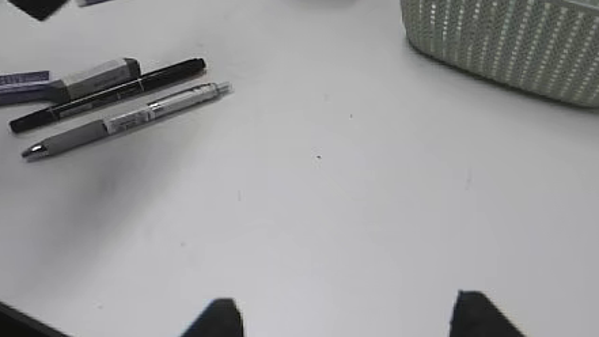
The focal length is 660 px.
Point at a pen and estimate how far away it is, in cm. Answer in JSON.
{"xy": [169, 105], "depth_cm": 46.4}
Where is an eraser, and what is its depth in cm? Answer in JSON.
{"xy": [18, 87], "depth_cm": 46.0}
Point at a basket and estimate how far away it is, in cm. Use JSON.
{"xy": [546, 2], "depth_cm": 42.9}
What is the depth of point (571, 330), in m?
0.375
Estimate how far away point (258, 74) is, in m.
0.498
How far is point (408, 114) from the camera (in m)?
0.479
